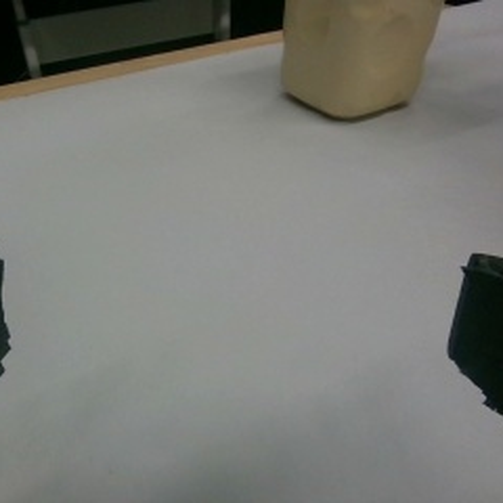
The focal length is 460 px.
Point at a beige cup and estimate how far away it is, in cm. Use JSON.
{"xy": [355, 40], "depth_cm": 28.5}
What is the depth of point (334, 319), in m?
0.189
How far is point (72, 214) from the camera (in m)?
0.255
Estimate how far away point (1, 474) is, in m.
0.147
